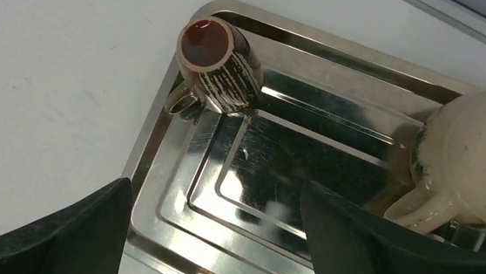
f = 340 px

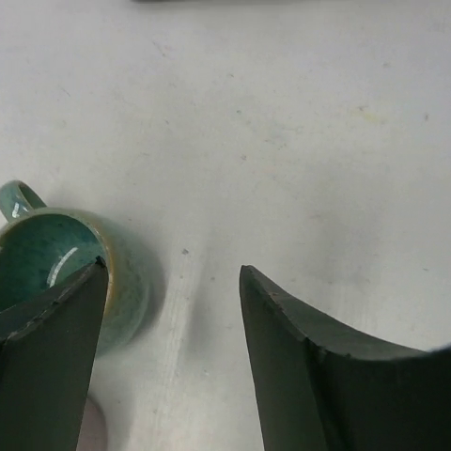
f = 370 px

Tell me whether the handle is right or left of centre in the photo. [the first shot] Right.
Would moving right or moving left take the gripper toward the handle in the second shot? Left.
